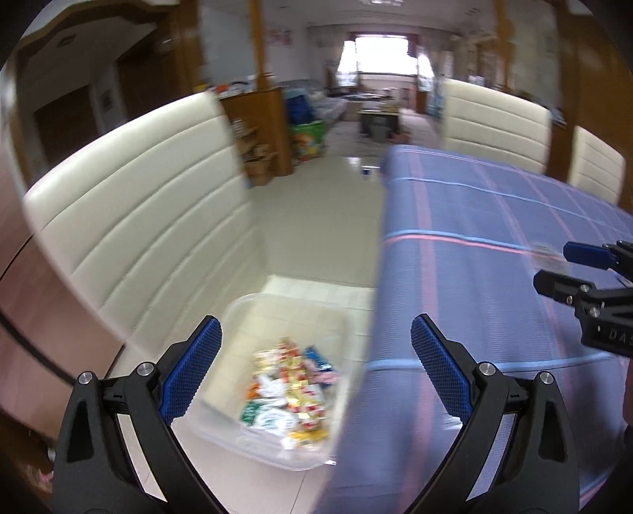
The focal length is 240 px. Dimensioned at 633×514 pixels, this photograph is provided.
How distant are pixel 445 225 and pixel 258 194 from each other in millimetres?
1937

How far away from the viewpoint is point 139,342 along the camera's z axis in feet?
0.912

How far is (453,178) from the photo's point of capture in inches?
15.75

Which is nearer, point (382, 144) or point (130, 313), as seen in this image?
point (130, 313)

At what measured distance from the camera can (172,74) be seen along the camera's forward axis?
1.623 meters

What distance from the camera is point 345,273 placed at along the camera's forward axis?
129.6cm

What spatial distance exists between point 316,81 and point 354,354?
5.900m

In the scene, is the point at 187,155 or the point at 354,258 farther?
the point at 354,258

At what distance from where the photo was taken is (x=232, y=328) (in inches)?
15.98

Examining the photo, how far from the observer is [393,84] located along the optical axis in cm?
451.6

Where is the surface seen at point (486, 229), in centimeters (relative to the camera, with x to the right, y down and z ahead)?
(24.0, -3.5, 28.3)

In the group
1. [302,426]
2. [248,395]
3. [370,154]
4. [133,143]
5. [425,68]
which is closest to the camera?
[133,143]

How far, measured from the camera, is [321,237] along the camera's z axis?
1.540 meters

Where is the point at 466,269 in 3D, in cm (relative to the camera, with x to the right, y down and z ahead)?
(16.7, 1.7, 23.4)

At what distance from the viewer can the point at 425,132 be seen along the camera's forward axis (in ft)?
10.985

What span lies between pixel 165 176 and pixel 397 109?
131.05 inches

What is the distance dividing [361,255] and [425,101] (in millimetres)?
5195
